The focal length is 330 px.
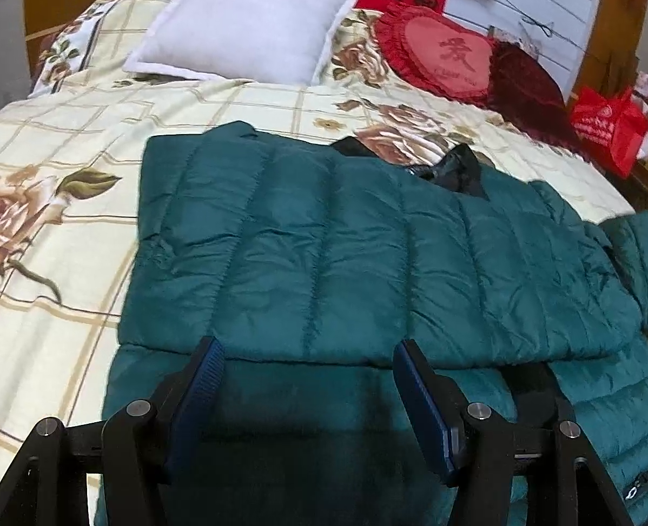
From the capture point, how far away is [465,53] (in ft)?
2.630

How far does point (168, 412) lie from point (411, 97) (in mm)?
833

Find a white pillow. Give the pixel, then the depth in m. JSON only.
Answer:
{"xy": [246, 26], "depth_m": 0.514}

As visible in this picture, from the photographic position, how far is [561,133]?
85.0 cm

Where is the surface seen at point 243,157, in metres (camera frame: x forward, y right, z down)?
(0.219, -0.055, -0.074)

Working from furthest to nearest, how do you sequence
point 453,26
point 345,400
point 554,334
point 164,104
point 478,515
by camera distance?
point 453,26, point 164,104, point 554,334, point 345,400, point 478,515

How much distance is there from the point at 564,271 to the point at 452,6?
103.0 cm

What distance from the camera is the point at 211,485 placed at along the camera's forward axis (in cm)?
10.9

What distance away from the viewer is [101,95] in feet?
1.410

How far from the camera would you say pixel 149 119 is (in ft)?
1.158

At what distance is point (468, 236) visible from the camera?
21.3cm

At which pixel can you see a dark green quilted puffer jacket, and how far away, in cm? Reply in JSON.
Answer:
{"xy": [365, 258], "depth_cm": 18.1}

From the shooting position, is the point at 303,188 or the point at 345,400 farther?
the point at 303,188

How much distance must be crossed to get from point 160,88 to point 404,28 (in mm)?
723

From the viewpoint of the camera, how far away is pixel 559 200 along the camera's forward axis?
12.95 inches

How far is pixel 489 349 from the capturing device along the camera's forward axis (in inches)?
6.36

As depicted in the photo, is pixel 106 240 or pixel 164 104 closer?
pixel 106 240

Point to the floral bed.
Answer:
(14,215)

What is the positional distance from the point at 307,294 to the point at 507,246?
0.151 metres

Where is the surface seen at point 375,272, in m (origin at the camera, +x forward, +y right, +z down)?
(0.176, 0.027, 0.005)
